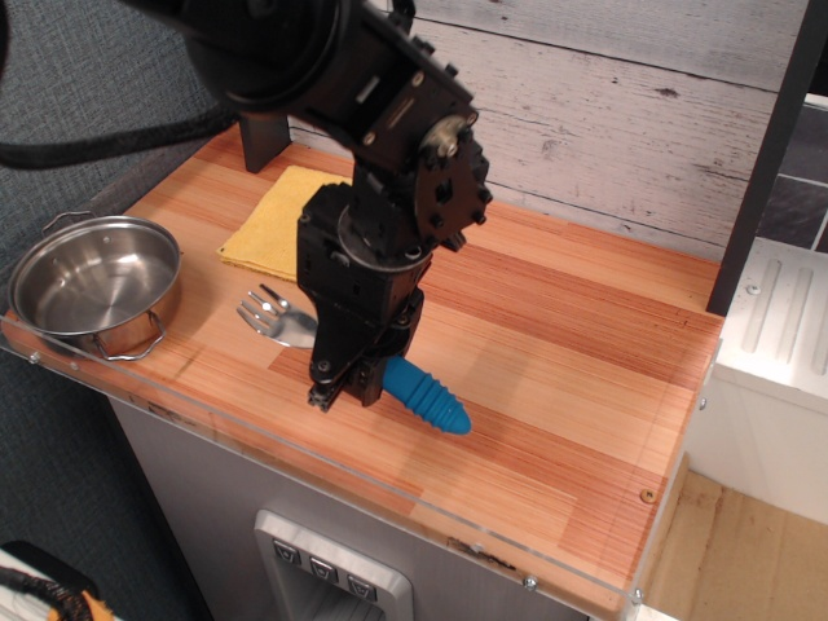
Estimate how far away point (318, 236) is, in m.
0.32
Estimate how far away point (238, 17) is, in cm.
17.2
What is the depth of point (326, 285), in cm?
34.3
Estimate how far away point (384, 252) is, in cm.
30.6
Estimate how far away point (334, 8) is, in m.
0.19
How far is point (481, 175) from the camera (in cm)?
30.5
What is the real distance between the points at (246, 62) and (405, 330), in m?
0.22
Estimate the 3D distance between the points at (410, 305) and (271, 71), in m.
0.20
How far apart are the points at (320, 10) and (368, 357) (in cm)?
19.2
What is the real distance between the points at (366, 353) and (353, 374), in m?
0.01
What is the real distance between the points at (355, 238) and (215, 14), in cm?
15.1
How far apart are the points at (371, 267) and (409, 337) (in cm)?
9.3
